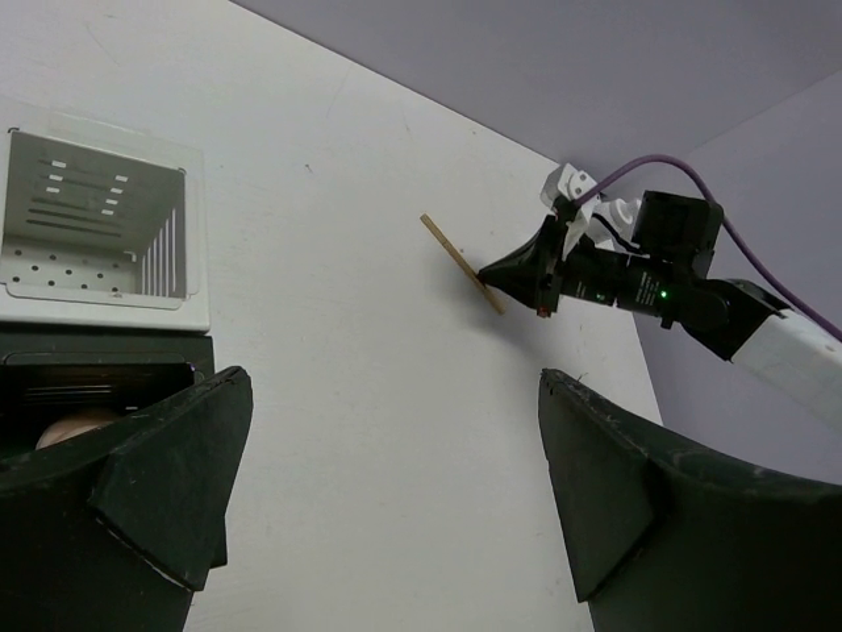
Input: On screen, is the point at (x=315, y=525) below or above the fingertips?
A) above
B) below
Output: B)
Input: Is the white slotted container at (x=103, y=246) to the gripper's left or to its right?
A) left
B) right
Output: A)
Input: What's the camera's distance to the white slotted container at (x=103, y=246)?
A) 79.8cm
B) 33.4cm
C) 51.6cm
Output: B)
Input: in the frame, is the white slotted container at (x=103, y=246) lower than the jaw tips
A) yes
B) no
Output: B)
